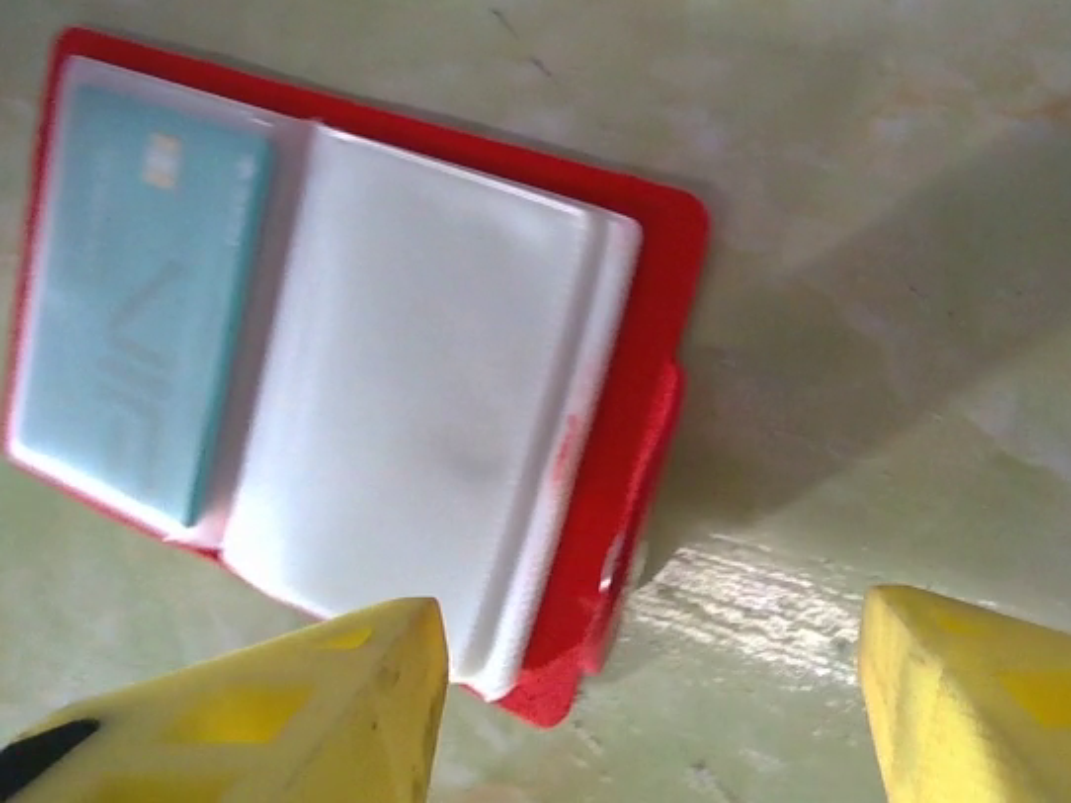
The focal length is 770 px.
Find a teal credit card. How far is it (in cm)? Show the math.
Position in the image: (155, 188)
Edge pixels: (97, 486), (172, 110)
Size in the image = √((172 − 97)² + (486 − 110)²) = 383 px
True size ≈ 8.7 cm
Depth = focal length × true size / size in the image = 770 × 8.7 / 383 = 17.5 cm
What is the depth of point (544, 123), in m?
0.15
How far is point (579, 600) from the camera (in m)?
0.15
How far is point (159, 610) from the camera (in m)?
0.18
